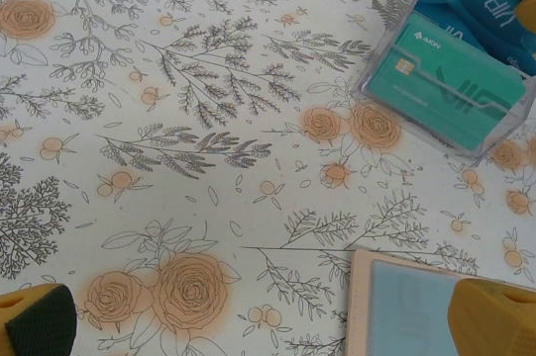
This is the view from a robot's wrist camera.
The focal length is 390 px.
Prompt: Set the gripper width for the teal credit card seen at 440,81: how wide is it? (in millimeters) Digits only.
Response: 61

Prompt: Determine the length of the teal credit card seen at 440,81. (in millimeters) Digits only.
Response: 88

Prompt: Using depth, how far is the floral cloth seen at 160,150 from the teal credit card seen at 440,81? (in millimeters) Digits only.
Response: 195

